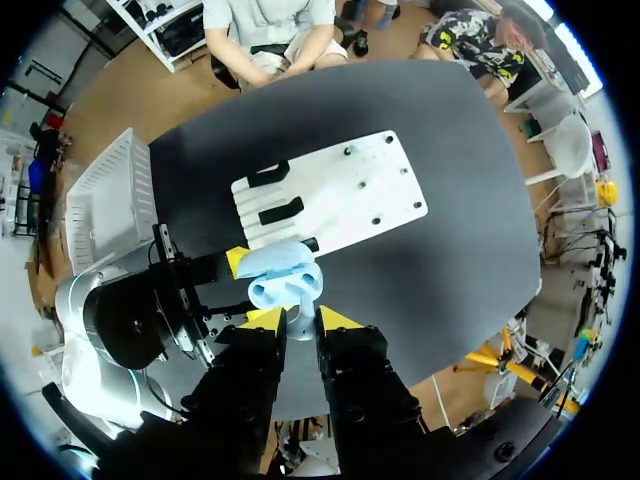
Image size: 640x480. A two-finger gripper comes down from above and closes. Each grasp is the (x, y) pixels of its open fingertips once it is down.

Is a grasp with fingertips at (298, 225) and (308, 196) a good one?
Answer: Yes

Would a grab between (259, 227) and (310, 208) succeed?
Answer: Yes

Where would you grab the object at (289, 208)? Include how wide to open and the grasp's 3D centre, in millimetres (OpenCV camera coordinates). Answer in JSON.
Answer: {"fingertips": [[278, 201], [287, 226]], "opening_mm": 41, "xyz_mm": [-39, -30, 318]}

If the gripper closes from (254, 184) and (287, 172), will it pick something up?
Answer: No

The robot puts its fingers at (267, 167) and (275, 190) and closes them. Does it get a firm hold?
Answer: Yes

